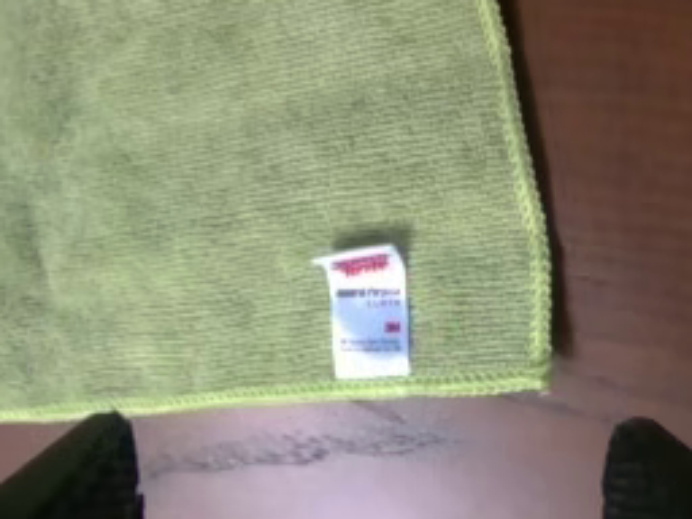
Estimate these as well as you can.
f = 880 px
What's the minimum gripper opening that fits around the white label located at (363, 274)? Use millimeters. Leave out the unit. 21
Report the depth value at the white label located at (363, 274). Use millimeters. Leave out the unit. 230
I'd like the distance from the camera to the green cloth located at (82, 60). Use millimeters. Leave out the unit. 258
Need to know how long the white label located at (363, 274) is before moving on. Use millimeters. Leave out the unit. 34
